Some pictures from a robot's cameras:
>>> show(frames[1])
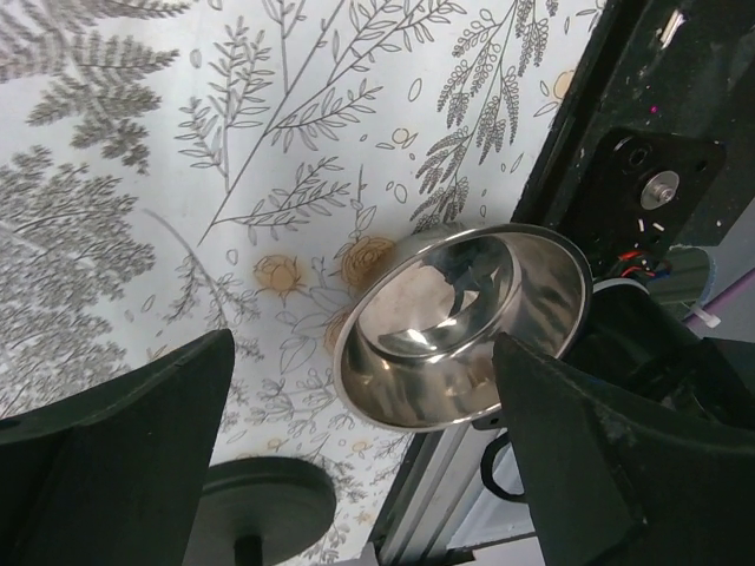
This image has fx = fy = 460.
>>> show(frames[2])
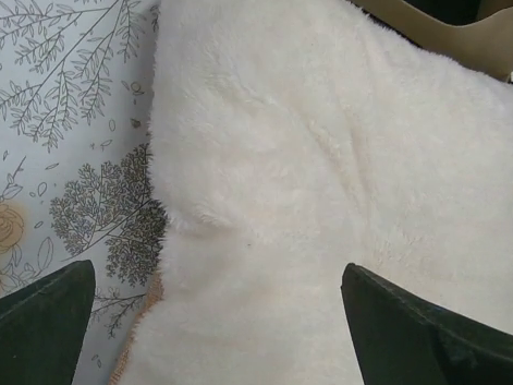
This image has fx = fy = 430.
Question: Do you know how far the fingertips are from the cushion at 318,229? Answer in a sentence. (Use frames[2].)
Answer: I estimate 8.4 centimeters.

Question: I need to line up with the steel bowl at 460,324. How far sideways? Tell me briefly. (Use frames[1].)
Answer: 4.7 centimeters right, roughly.

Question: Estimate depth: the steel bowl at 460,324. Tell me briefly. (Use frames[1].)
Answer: Around 23.2 centimeters.

